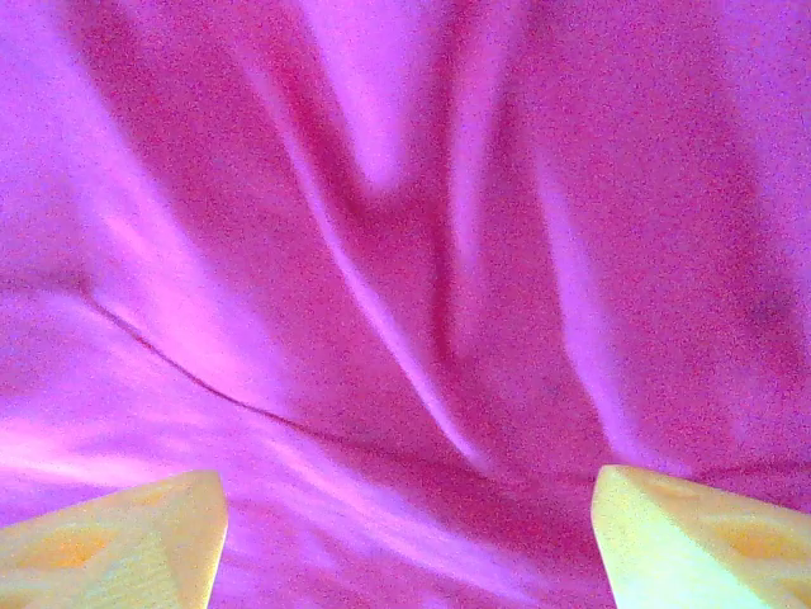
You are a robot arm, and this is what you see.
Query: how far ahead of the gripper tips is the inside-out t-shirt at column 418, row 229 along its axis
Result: I'd say 4.3 centimetres.
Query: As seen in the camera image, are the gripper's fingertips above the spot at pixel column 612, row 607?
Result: Yes.
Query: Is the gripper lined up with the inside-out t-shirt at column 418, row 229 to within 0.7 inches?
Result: no
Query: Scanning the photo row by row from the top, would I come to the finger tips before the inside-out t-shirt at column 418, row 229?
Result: No.
